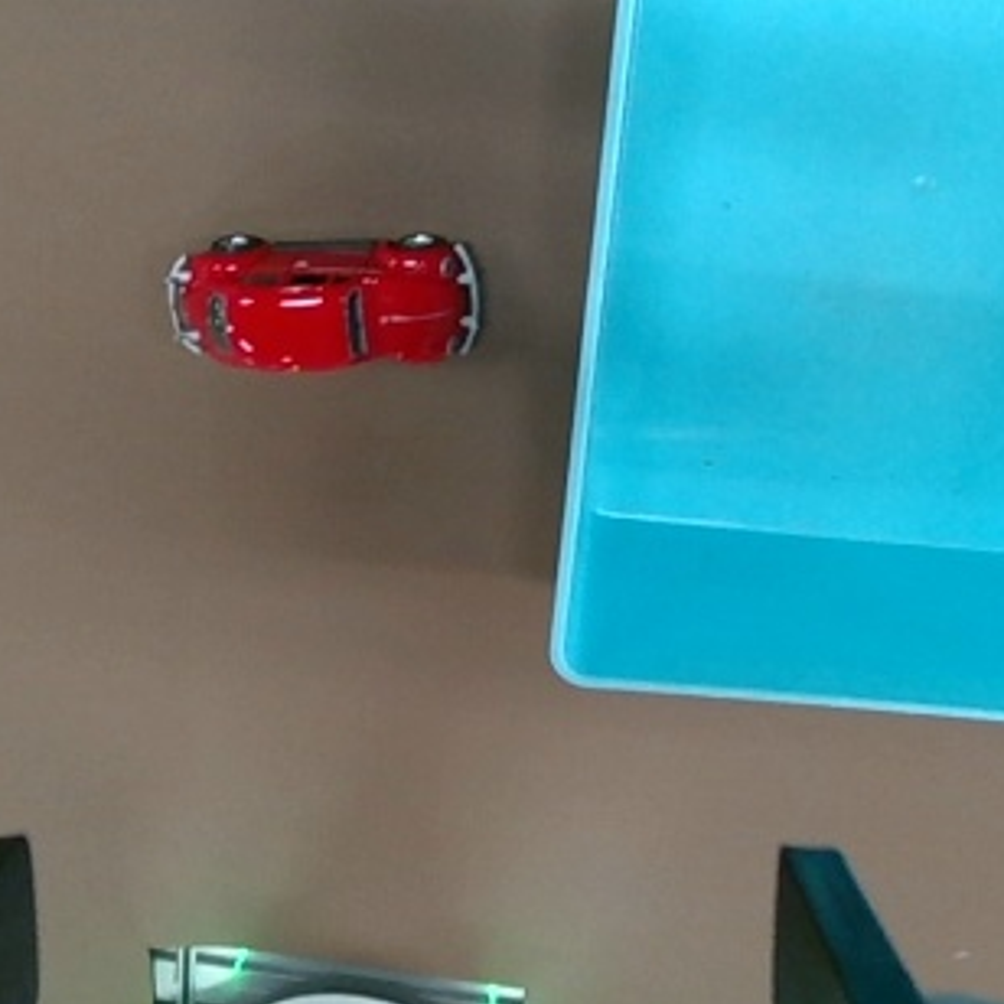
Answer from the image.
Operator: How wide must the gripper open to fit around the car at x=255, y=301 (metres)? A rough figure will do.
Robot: 0.05 metres
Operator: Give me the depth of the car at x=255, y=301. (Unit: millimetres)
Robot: 456 millimetres
